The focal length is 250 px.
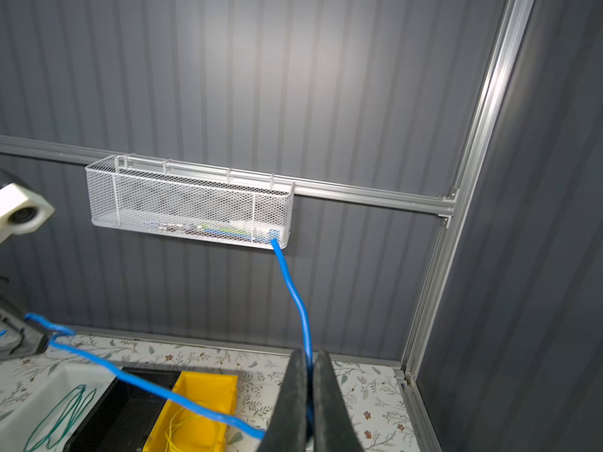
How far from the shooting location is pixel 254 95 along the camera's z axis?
54.0cm

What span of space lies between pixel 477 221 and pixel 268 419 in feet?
1.98

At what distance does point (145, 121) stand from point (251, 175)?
0.852 feet

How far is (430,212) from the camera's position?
58.1 centimetres

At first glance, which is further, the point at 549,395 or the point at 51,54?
the point at 51,54

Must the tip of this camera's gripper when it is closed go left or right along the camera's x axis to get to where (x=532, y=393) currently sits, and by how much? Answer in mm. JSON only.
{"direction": "right", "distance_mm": 340}

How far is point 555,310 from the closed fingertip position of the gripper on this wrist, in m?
0.43

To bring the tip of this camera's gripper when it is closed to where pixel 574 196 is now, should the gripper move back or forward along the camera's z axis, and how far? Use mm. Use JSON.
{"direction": "forward", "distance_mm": 235}

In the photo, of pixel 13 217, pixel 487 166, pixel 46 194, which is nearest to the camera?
pixel 13 217

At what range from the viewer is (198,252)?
0.68m

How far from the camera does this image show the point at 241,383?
0.64 m

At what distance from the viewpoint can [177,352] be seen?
0.70m

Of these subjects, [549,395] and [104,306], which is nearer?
[549,395]

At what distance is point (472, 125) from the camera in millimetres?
529

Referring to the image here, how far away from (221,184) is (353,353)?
590mm

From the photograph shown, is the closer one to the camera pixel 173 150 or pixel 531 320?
pixel 531 320

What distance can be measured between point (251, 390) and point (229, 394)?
11.3 cm

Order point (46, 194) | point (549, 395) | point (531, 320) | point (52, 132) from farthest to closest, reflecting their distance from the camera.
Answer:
point (46, 194) → point (52, 132) → point (531, 320) → point (549, 395)

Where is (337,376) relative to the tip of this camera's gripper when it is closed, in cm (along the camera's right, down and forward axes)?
(9.4, 32.4, 57.8)

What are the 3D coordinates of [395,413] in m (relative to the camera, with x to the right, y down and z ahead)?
(0.224, 0.413, 0.598)

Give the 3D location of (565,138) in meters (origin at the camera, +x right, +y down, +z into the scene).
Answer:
(0.383, -0.120, 0.349)

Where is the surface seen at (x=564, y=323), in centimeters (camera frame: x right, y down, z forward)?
(35.5, 12.3, 32.9)

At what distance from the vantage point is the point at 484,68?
499 millimetres

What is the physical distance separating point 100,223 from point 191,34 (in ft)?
1.31

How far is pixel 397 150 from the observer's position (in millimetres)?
561

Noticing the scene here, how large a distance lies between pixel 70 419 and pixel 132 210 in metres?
0.40

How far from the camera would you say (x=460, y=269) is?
0.57 m
